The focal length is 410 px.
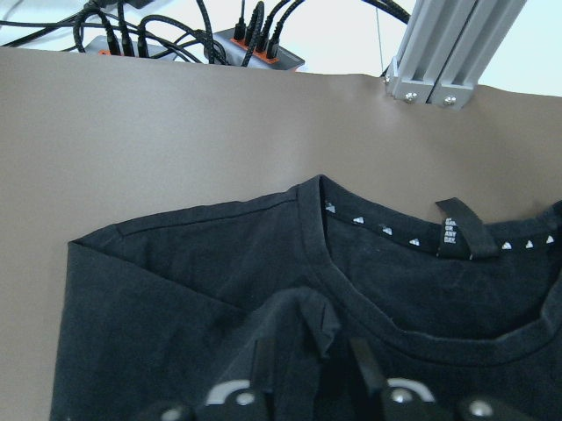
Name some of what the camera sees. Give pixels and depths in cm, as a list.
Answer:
- collar [369,303]: 24.1 cm

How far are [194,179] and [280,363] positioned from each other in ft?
0.469

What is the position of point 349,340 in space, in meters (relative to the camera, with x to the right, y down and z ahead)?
(0.026, 0.048, 0.153)

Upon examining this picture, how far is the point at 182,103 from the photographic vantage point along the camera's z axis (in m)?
0.318

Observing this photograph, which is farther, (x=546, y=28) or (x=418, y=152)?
(x=546, y=28)

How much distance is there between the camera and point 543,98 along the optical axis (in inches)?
14.01

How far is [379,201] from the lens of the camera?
28.5 centimetres

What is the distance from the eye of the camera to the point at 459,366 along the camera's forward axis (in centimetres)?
22.8

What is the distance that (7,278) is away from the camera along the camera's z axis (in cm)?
23.6

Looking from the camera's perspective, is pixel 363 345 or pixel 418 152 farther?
pixel 418 152

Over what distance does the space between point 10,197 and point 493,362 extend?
0.316 metres

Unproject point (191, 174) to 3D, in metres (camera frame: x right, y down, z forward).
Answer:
(-0.062, -0.027, 0.285)

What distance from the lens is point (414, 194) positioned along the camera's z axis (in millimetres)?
292

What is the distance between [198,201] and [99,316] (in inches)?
3.63

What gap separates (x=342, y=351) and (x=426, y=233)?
0.373 feet

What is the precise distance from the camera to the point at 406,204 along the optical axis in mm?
286

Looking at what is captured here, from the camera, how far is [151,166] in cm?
28.7

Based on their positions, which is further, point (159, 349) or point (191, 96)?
point (191, 96)
